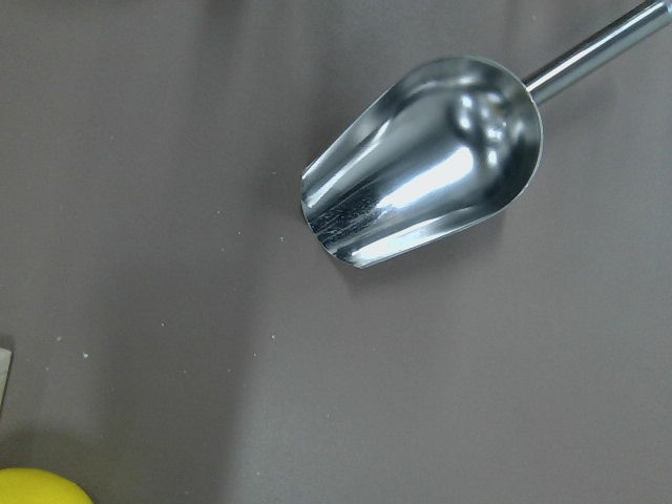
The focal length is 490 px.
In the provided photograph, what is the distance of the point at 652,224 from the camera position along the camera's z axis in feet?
1.07

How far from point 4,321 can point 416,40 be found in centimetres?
32.2

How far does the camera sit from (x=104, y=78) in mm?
313

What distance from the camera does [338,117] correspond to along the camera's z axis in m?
0.32

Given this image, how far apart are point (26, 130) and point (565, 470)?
1.357 ft

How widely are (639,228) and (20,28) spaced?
42.7cm

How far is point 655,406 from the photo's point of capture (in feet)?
1.06

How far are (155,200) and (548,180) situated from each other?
0.847 ft

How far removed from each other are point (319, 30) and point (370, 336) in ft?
0.67

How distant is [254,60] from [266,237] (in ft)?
0.38

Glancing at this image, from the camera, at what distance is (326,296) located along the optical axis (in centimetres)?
31.6

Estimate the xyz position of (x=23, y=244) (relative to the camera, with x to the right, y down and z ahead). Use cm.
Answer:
(-19.9, -0.4, 30.8)

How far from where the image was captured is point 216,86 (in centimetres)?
31.6

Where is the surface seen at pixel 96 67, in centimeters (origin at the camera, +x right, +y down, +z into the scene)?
(-15.6, -11.8, 31.3)

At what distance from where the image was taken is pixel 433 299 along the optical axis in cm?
31.9

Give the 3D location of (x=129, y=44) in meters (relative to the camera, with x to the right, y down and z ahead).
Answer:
(-0.135, -0.133, 0.314)

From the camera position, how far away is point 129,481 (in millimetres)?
307

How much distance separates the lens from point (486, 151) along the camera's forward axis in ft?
0.97

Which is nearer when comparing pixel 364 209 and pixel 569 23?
pixel 364 209
